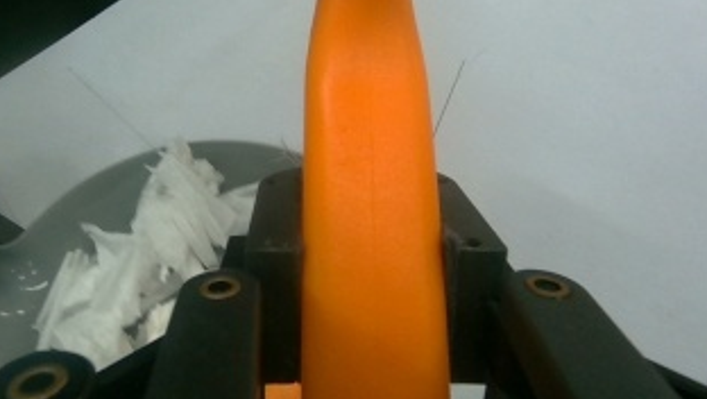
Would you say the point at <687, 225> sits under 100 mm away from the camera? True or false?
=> False.
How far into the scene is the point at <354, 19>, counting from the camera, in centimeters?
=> 9.2 cm.
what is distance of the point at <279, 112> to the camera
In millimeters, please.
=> 303 mm.
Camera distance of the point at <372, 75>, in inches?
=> 3.5 in.
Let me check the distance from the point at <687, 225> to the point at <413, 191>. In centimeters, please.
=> 19.0 cm.
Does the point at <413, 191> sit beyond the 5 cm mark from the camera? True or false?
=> True.
